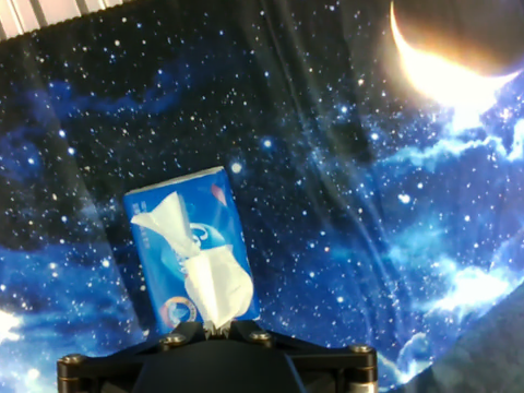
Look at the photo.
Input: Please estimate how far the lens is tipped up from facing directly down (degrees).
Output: 5
